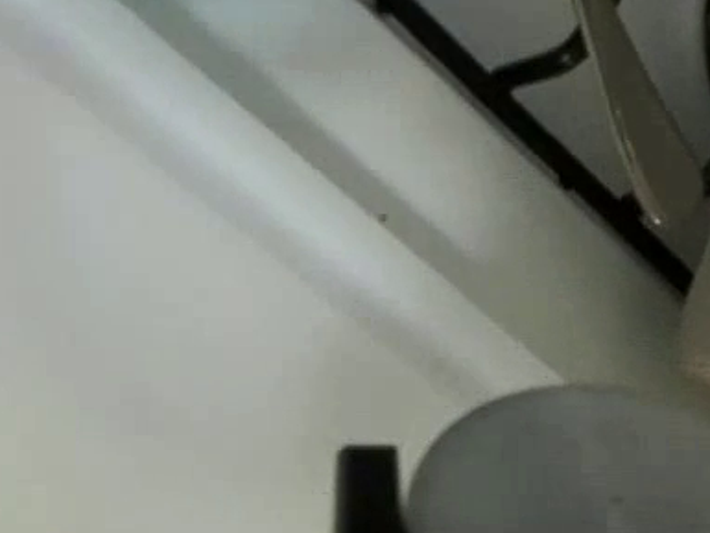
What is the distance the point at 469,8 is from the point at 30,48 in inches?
5.78

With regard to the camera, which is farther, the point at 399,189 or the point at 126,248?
the point at 399,189

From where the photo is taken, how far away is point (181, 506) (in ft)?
0.86

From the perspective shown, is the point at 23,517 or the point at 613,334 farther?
the point at 613,334

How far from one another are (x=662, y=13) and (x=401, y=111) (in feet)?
0.40

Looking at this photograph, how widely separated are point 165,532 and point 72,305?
0.05 m

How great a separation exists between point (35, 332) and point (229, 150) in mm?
55

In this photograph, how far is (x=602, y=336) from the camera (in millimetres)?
384

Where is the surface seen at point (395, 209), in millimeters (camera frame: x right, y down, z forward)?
(10, -14, 344)

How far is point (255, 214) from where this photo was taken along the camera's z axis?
0.907 ft

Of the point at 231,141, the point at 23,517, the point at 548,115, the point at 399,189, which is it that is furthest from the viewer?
the point at 548,115

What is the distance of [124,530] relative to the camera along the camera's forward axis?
0.842 feet

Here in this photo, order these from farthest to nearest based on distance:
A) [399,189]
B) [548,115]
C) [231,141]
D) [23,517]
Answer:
[548,115] → [399,189] → [231,141] → [23,517]

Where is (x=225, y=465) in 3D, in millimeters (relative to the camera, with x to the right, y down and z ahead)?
(-26, 40, 270)

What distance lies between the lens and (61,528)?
0.818ft

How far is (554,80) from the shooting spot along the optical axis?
0.38 metres

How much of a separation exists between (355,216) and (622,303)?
0.420ft

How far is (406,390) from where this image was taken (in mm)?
297

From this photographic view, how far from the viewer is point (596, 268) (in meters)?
0.38

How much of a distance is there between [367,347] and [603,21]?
111 millimetres

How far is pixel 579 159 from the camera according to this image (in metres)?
0.38

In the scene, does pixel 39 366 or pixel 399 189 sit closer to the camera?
pixel 39 366

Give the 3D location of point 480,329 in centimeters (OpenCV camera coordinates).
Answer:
(2.8, 1.5, 30.9)
